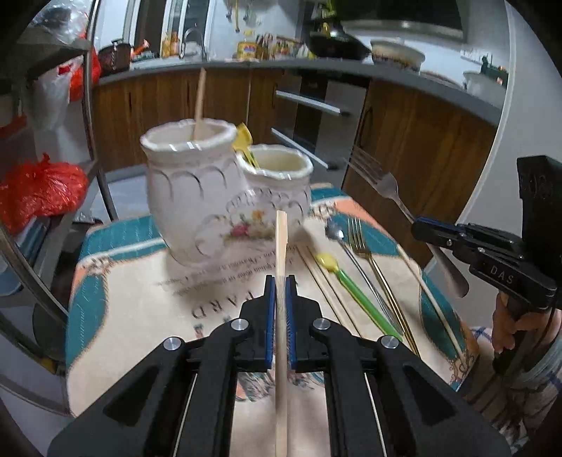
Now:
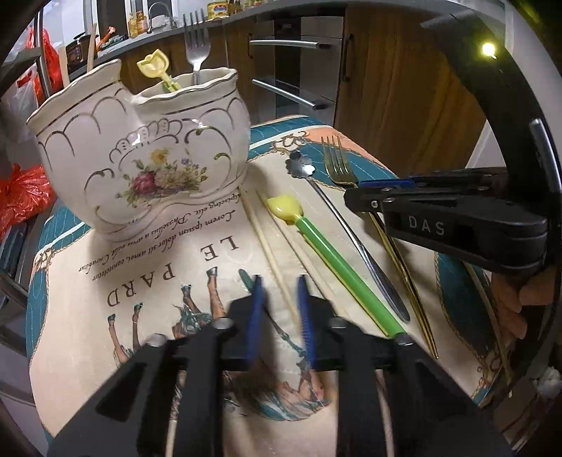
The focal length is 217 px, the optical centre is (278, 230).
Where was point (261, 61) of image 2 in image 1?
[283, 113]
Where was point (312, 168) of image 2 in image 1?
[342, 234]
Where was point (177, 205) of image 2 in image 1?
[250, 248]
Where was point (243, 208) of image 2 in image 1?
[300, 258]
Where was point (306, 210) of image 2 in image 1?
[340, 264]
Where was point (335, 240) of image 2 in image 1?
[358, 285]
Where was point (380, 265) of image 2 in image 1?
[385, 301]
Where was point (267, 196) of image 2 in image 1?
[314, 250]
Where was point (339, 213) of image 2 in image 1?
[361, 267]
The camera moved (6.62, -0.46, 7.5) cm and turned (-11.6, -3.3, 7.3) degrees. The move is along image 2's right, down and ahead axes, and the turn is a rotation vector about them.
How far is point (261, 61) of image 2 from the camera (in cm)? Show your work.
In image 1: (283, 113)
Lens distortion: too large to triangulate
Estimated depth ≈ 77.7 cm
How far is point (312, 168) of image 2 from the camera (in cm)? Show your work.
In image 1: (342, 234)
Lens distortion: small
Corrected for the turn = (342, 234) rotated by (11.6, 3.3, -7.3) degrees = (354, 180)
Shift in x = 354 − 312 = 42 px
Pixels from centre = 354 − 278 = 76 px
Depth = (focal length × move right − pixels from centre × move ahead) / shift = (217 × 6.62 − 76 × 7.5) / 42 = (1436.54 − 570) / 42 = 866.54 / 42 = 20.6 cm
